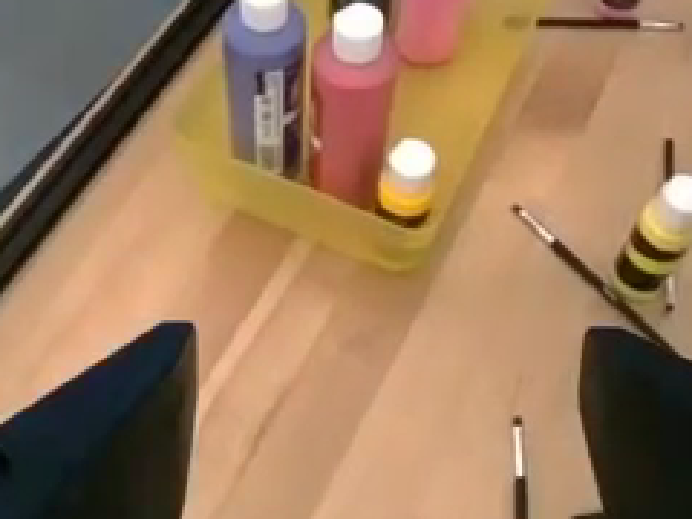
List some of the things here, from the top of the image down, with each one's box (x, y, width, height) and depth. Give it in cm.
1. pink paint bottle: [311, 3, 87, 207]; 51.8 cm
2. yellow paint bottle: [378, 138, 60, 90]; 53.4 cm

